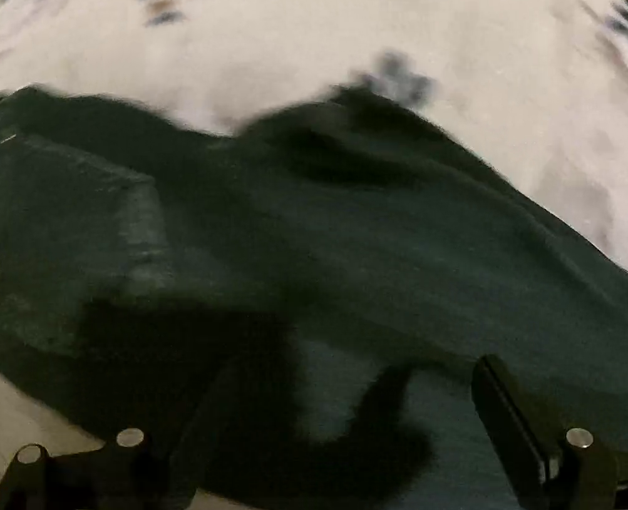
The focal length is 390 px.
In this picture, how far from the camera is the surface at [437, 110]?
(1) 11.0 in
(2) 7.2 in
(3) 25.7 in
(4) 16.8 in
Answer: 2
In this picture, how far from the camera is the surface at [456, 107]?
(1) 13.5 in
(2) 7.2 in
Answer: 2
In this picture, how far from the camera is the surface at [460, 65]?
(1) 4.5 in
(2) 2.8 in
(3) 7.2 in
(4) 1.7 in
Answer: 3
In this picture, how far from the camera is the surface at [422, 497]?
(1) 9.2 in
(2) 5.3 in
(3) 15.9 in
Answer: 2
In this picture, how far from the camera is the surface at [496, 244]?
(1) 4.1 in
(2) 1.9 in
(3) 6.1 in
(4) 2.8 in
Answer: 3
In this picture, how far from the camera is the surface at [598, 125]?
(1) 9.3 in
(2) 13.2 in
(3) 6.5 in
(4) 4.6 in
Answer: 3
